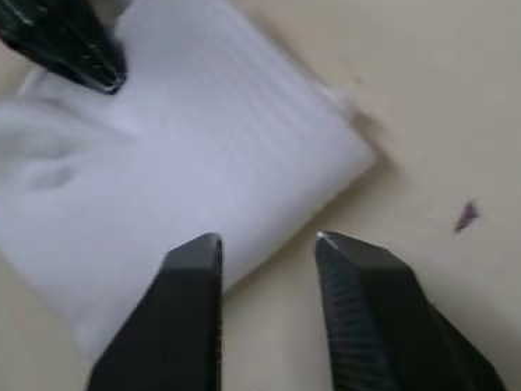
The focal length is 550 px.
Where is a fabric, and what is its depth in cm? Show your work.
Pixel: (221, 140)
Opposite edges: (14, 267), (267, 41)
Size in the image = √((267 − 14)² + (267 − 41)²) = 339 px
Real size ≈ 9.4 cm
Depth = focal length × real size / size in the image = 550 × 9.4 / 339 = 15.3 cm
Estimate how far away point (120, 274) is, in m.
0.139
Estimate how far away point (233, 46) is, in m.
0.151
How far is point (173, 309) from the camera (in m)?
0.072
